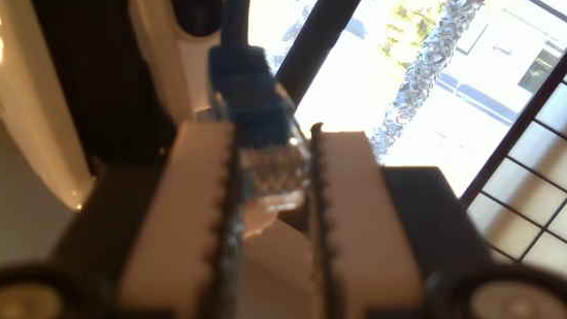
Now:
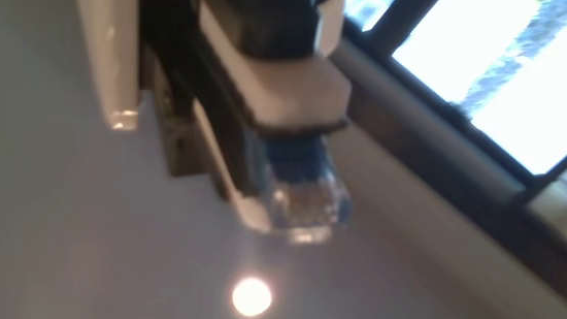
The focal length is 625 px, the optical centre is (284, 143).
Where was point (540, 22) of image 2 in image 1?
[409, 85]
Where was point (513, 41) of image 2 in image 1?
[390, 106]
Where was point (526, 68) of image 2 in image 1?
[407, 129]
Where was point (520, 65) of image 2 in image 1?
[400, 127]
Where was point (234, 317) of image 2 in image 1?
out of view
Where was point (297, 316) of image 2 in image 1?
out of view
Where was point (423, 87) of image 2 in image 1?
hidden
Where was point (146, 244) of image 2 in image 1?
out of view
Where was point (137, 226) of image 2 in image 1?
out of view
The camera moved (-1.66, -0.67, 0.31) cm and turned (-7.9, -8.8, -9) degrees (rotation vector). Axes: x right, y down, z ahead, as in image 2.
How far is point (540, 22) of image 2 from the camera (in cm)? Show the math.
Match in image 1: (409, 85)
Lens distortion: small
With the camera's turn undone = (409, 85) rotated by (7.9, 8.8, 9) degrees = (532, 22)
Disparity in x = 532 - 540 = -8 px, too small to triangulate
Estimated depth ≈ 227.4 cm
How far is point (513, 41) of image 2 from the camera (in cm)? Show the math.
Match in image 1: (390, 106)
Lens distortion: small
With the camera's turn undone = (390, 106) rotated by (7.9, 8.8, 9) degrees = (506, 41)
Disparity in x = 506 - 513 = -7 px, too small to triangulate
Estimated depth ≈ 231.5 cm
